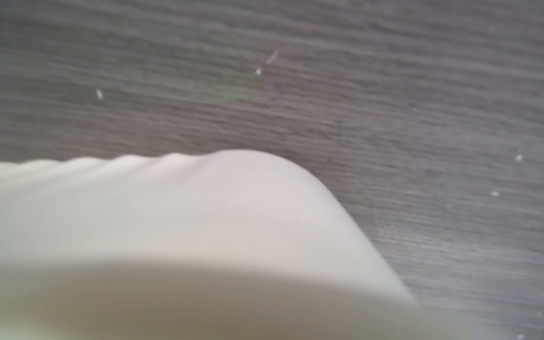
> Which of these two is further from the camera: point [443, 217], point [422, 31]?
Point [443, 217].
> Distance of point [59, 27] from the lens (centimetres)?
6.1 cm.
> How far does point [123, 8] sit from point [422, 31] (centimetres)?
9.1 cm.
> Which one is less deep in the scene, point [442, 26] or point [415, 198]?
Point [442, 26].
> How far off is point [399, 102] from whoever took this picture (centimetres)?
6.9 cm.
